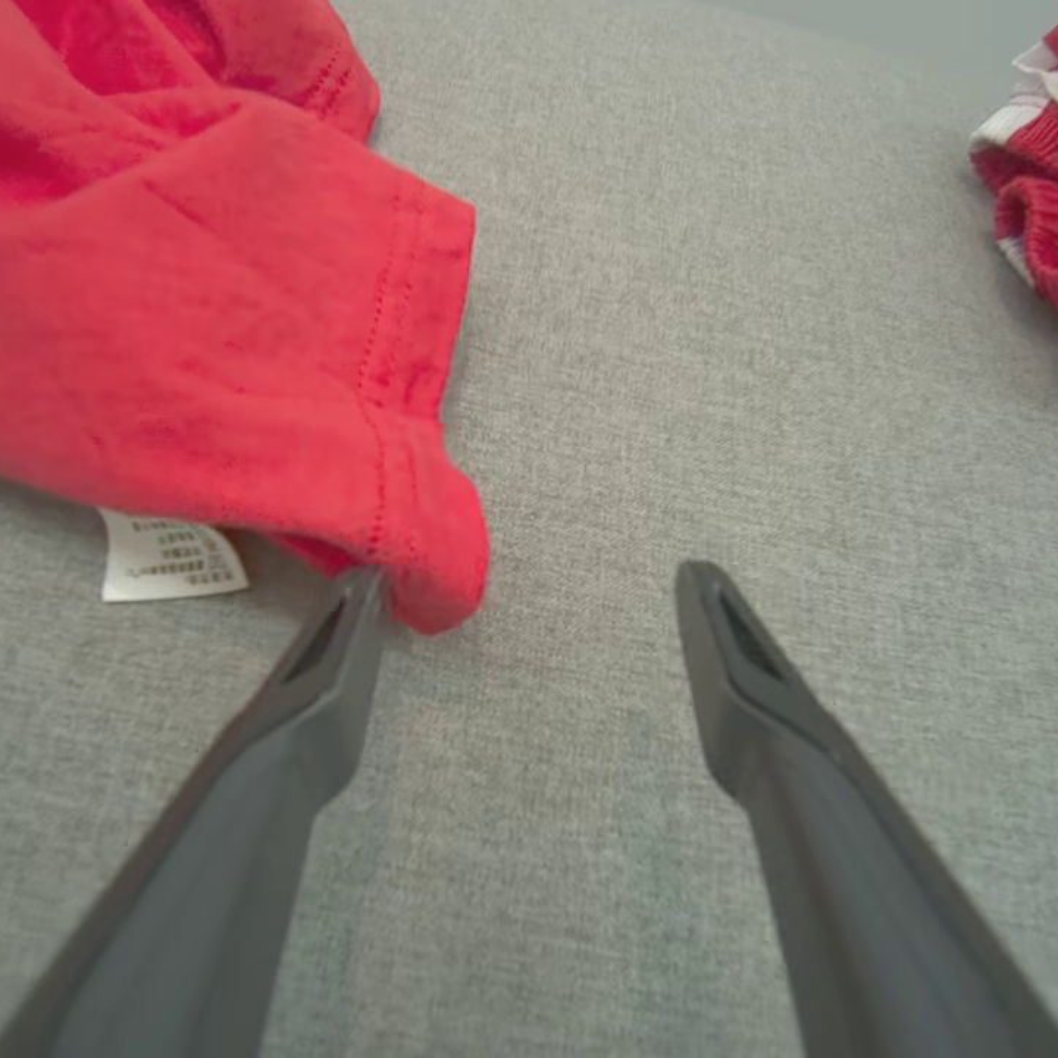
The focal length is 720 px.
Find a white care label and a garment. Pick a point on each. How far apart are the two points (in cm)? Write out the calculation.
White care label: pixel (174, 560), depth ≈ 13.5 cm
Garment: pixel (24, 240), depth ≈ 10.8 cm
Offset across the image ≈ 5.1 cm
Depth offset = 13.5 − 10.8 = 2.7 cm
Straight-line distance = √(offset across the image² + depth offset²) = √(5.1² + 2.7²) = 5.8 cm
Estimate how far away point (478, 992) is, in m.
0.112
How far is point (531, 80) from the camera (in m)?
0.242
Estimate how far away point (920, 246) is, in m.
0.224
